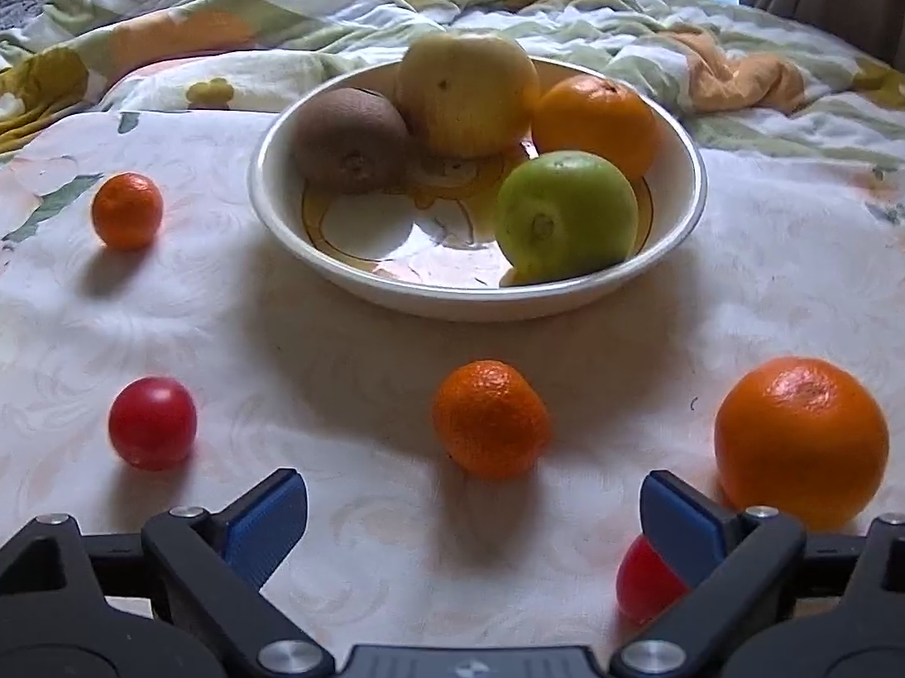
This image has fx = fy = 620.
Were the wrist camera rolled upside down about its lens axis, would the large orange located at [801, 441] show up to the right or left of the mandarin located at [490, 420]? Answer: Left.
After turning the image 90 degrees clockwise, is the red ball-like fruit located at [153, 422] above or below the large orange located at [801, 441]? Answer: Above.
After mirroring the image left-to-right, would the mandarin located at [490, 420] sit to the right or left of the red ball-like fruit located at [153, 422]? Answer: Left.
Would the bowl located at [689, 188] mostly fit inside a crop of the image's left half? Answer: No.
